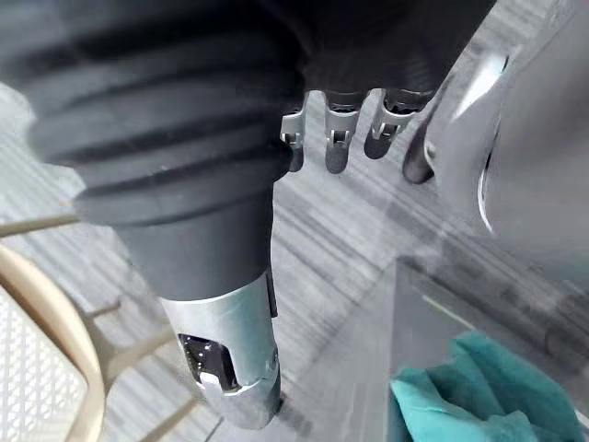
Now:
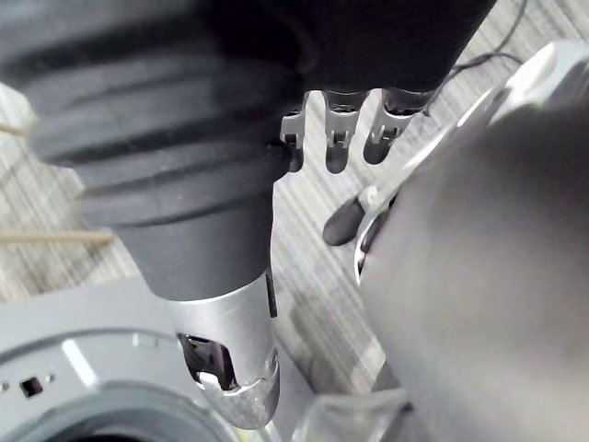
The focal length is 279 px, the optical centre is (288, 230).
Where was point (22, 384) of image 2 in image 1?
out of view
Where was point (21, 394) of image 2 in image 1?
out of view
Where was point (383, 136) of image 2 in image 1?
on the gripper
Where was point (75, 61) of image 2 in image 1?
on the gripper
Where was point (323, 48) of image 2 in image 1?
on the gripper
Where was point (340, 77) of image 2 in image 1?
on the gripper
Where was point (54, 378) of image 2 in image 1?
out of view
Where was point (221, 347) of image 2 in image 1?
on the gripper
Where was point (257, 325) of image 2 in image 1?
on the gripper
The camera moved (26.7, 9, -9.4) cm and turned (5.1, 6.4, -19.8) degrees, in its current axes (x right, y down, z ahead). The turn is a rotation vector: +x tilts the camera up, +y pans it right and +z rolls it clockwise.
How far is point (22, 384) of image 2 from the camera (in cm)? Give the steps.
Same point in image 1: out of view, so can't triangulate
Depth ≈ 23.4 cm
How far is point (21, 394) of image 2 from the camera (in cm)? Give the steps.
Same point in image 1: out of view, so can't triangulate
Depth ≈ 23.0 cm
